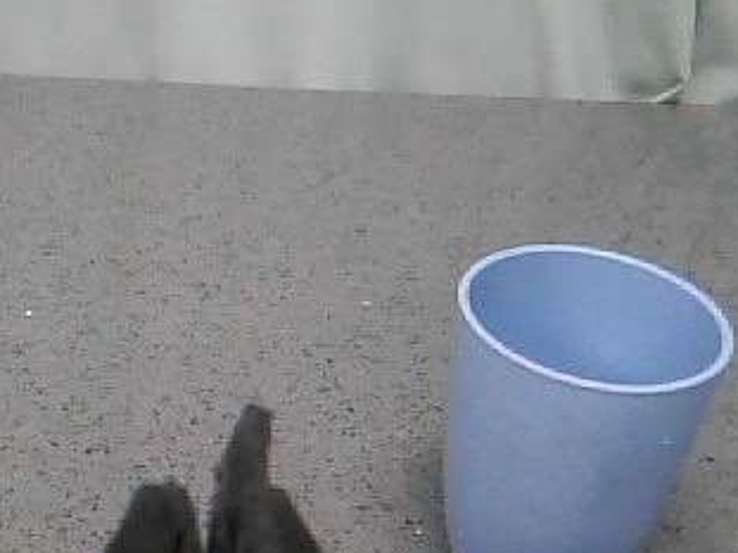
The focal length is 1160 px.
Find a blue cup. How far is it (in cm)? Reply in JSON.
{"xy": [592, 357], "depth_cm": 39.2}
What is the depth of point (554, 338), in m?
0.39
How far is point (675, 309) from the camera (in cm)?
36.5
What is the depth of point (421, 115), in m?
0.73
